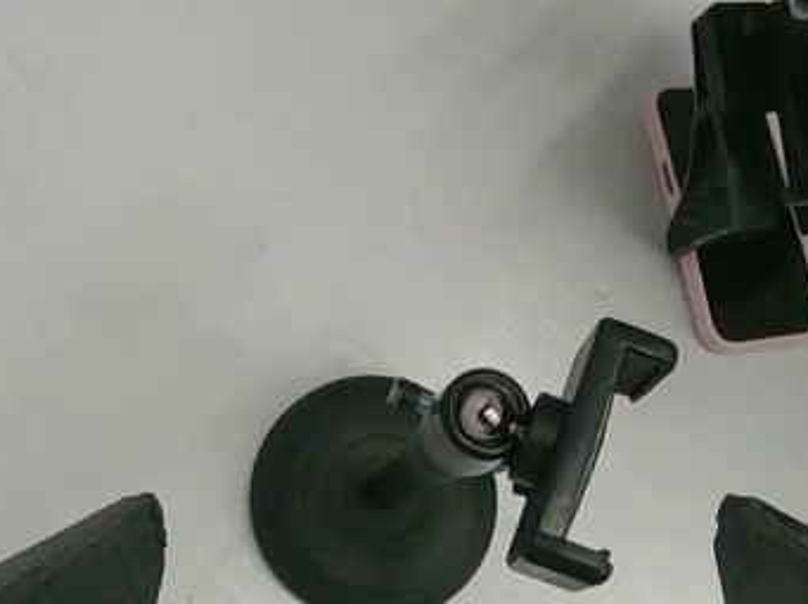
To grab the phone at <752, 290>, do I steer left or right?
right
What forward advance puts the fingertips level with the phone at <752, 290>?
28.0 centimeters
